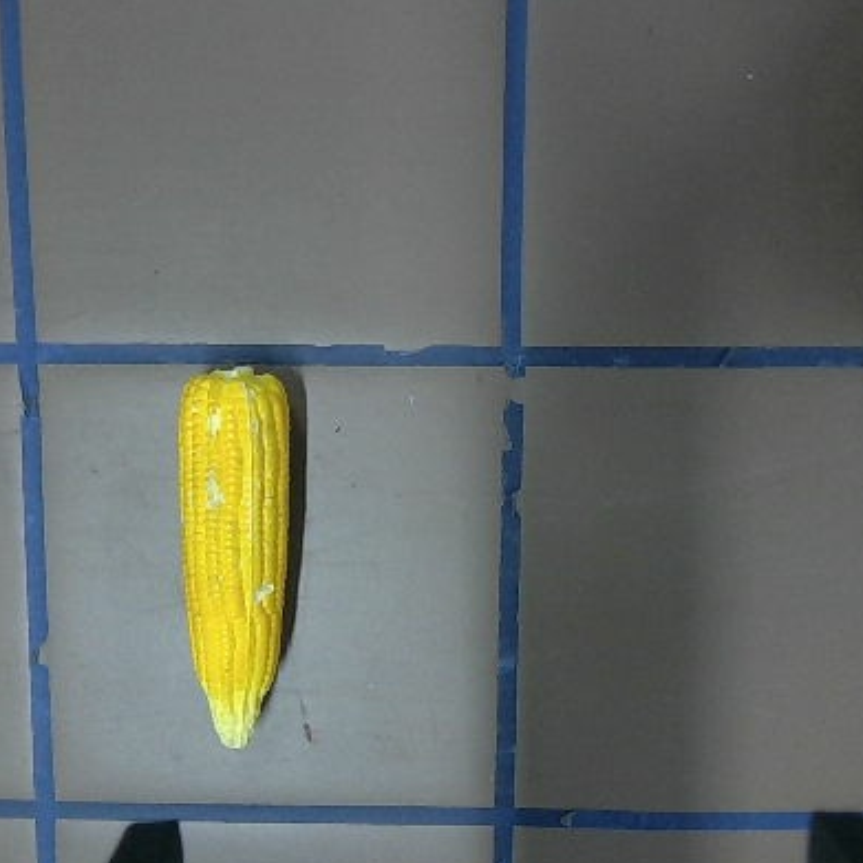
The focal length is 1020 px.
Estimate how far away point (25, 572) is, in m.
0.516
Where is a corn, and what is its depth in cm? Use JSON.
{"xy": [232, 442], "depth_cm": 45.7}
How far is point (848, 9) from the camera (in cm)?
47.0
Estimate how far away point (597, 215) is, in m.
0.486
